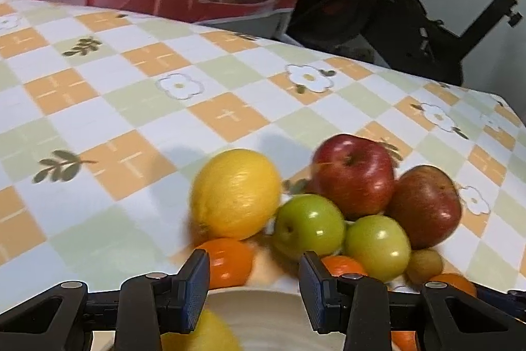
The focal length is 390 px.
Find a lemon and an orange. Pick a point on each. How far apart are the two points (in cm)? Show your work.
Lemon: pixel (238, 190), depth ≈ 22.5 cm
Orange: pixel (232, 258), depth ≈ 21.4 cm
Offset across the image ≈ 3.8 cm
Depth offset = 22.5 − 21.4 = 1.1 cm
Distance = √(offset across the image² + depth offset²) = √(3.8² + 1.1²) = 4.0 cm
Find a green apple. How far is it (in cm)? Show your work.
Position in the image: (309, 223)
Edges: (274, 227), (345, 227)
Apparent size = 345 − 274 = 71 px
Actual size ≈ 4.6 cm
Distance = focal length × actual size ÷ apparent size = 390 × 4.6 ÷ 71 = 25.3 cm
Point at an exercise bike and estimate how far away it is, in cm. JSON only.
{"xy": [341, 3], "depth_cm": 128.8}
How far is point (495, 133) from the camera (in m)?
0.478
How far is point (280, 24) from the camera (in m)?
1.358
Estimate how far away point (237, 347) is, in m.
0.158
